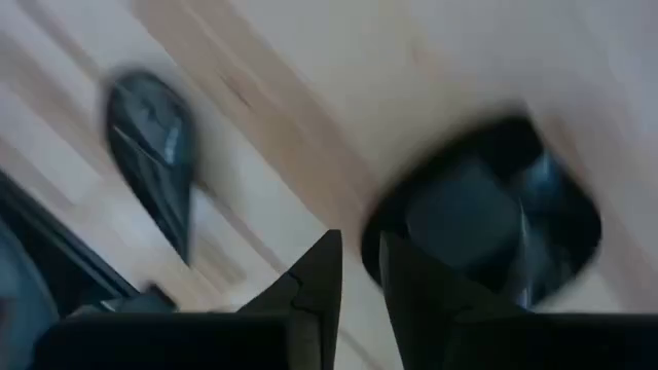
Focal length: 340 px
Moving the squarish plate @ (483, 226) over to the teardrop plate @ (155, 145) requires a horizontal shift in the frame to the left.
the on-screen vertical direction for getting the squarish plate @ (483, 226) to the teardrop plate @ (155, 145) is up
